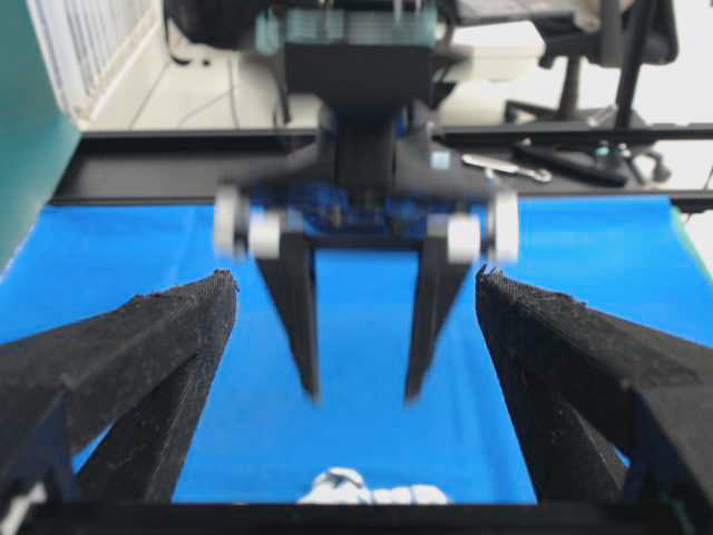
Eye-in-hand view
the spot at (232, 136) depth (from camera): 92cm
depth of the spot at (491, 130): 91cm
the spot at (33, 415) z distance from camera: 9cm
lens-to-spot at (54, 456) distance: 9cm
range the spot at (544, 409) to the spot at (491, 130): 82cm
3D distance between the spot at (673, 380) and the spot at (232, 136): 87cm
